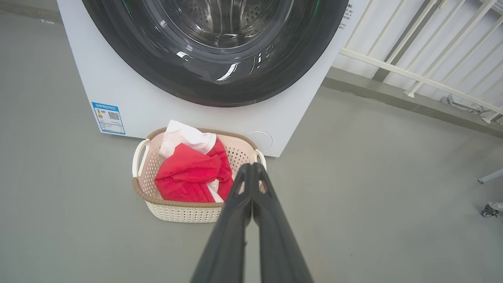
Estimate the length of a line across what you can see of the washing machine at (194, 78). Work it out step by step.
Actual span ≈ 62.4 cm
Endpoints: (81, 78), (323, 78)
Apparent span = 323 − 81 = 242 px
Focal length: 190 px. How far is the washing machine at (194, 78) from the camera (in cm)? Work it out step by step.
Distance from the camera = focal length × actual span ÷ apparent span = 190 × 62.4 ÷ 242 = 49.0 cm
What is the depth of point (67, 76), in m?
0.770
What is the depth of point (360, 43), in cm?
135.8
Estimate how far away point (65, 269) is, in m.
0.381
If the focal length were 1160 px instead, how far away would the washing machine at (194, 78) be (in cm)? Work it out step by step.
Distance from the camera = focal length × actual span ÷ apparent span = 1160 × 62.4 ÷ 242 = 299.1 cm
